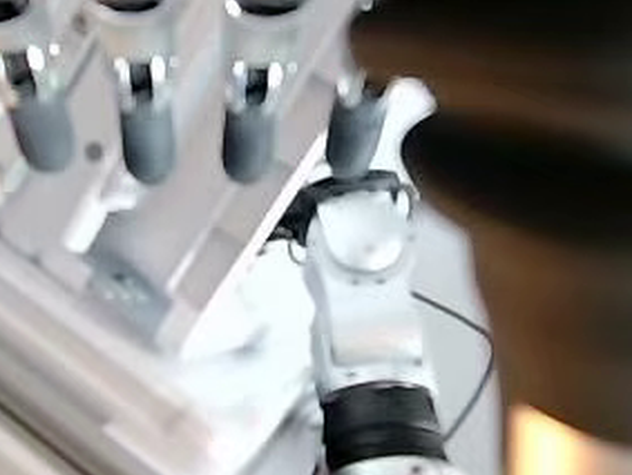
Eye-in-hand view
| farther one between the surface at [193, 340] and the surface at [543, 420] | The surface at [193, 340]. |
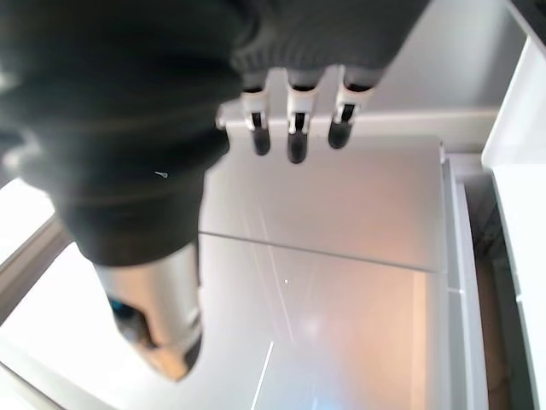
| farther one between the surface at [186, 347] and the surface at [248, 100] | The surface at [248, 100]. |
